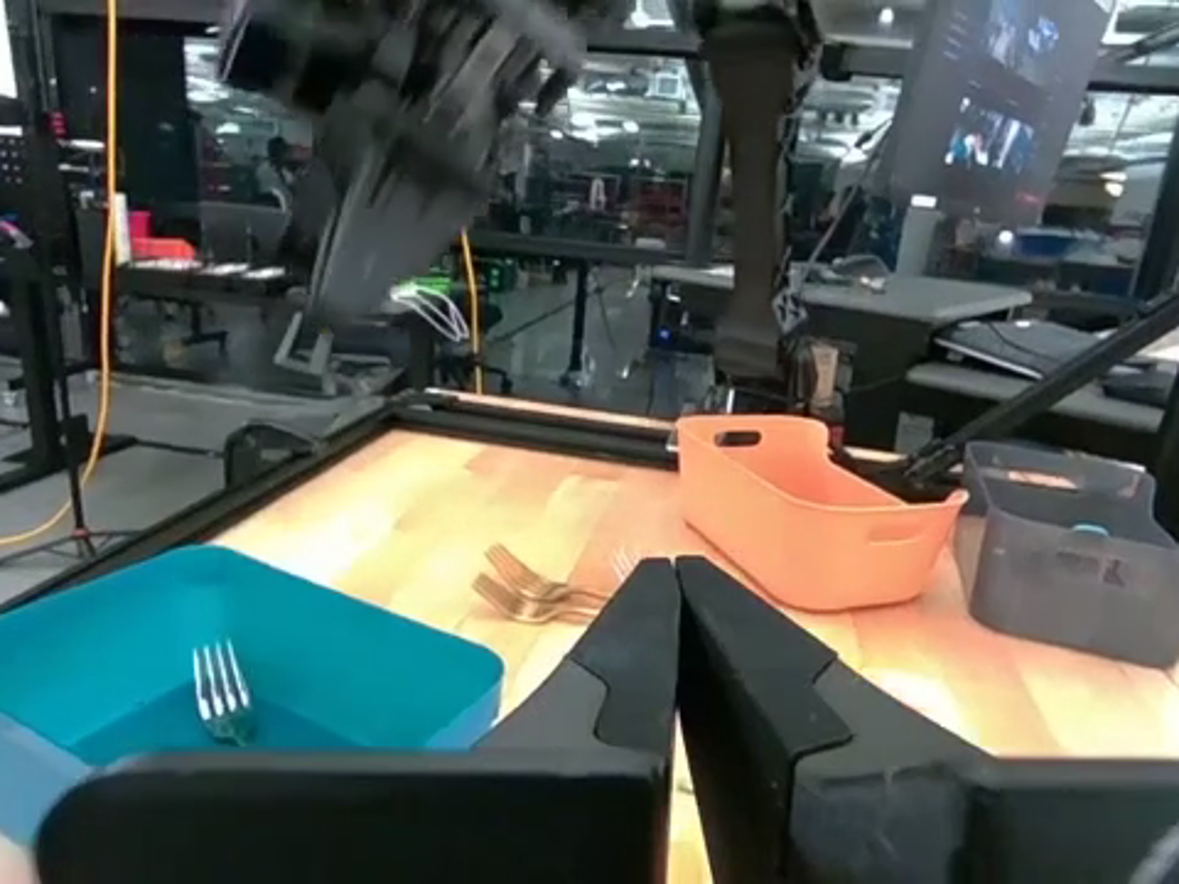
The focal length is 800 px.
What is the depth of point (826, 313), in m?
1.083
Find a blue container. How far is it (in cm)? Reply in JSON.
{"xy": [60, 678], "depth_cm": 33.3}
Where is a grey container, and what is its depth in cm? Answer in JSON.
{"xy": [1086, 585], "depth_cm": 48.7}
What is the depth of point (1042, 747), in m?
0.403
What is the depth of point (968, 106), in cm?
101.6
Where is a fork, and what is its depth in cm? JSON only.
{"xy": [224, 701], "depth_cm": 36.9}
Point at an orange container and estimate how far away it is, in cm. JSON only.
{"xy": [824, 538], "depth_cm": 49.7}
